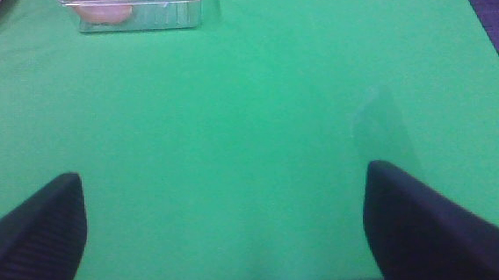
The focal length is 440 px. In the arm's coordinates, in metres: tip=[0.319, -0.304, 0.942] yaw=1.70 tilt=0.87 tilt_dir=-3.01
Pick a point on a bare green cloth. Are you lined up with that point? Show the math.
Bare green cloth: pixel (227, 109)
Going straight down, the gripper lands at: (213, 276)
Error right in the image ≈ 0.013 m
Error up in the image ≈ 0.136 m
Image right, in the arm's axes = (cos(yaw), sin(yaw)) = (cos(1.70), sin(1.70)) = (-0.129, 0.992)
Image up, in the arm's axes = (-sin(yaw), cos(yaw)) = (-0.992, -0.129)
Move = error right × image right + error up × image up = 0.013 × (-0.129, 0.992) + 0.136 × (-0.992, -0.129) = (-0.137, -0.005) m
Goal = tip + move = (0.319, -0.304) + (-0.137, -0.005) = (0.182, -0.309) m
Length of the move = √((-0.137)² + (-0.005)²) = 0.137 m
Lined up (within 0.02 m)? 0.137 ≥ 0.02, so no
